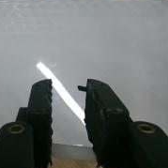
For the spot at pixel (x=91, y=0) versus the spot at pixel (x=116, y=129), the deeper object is the spot at pixel (x=91, y=0).
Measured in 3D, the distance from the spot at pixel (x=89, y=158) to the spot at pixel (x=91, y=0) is 18 cm.
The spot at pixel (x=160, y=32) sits 20 cm from the camera.
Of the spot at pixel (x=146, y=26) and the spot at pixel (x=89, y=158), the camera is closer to the spot at pixel (x=89, y=158).
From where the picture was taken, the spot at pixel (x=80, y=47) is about 20 cm away.
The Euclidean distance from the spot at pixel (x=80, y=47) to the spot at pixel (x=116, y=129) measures 13 cm.
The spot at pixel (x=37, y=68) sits 19 cm from the camera.
